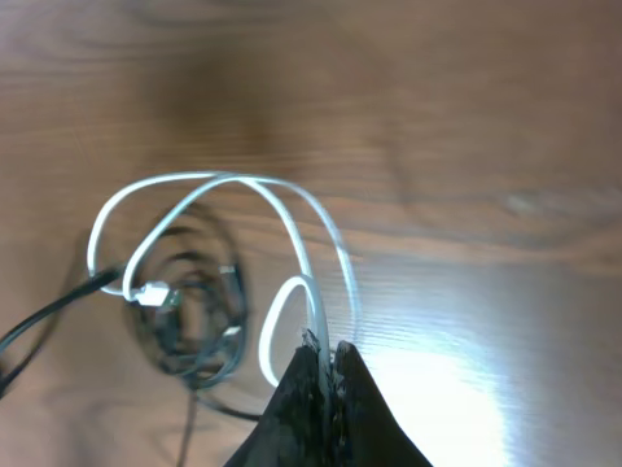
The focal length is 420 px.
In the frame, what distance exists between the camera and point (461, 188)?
29.6 centimetres

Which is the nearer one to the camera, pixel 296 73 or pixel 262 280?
pixel 296 73

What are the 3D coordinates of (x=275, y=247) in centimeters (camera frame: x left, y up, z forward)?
(3.1, -1.2, 37.5)

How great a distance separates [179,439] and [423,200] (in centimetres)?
37.2

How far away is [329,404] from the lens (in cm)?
7.5

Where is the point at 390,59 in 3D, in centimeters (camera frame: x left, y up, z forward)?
(-5.9, 13.0, 31.0)

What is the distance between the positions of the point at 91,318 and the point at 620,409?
0.525m

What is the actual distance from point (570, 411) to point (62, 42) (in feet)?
1.979

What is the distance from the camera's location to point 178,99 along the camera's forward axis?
408 millimetres

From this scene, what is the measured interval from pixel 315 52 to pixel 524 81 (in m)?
0.158

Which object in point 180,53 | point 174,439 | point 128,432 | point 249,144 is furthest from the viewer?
point 128,432

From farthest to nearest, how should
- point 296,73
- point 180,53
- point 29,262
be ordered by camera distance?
point 29,262 > point 180,53 > point 296,73

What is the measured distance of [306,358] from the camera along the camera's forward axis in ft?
0.273

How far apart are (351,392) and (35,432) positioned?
28.15 inches

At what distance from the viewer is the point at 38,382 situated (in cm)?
58.3

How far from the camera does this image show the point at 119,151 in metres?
0.454

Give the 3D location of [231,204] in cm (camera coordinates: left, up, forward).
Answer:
(7.4, 2.7, 39.2)

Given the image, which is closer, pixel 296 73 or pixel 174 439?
pixel 296 73

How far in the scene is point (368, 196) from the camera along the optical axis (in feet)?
1.081

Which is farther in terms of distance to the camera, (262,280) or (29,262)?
(29,262)

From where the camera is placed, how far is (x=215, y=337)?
1.380 feet

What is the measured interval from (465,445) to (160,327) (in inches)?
12.56

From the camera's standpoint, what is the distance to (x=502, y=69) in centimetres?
27.6
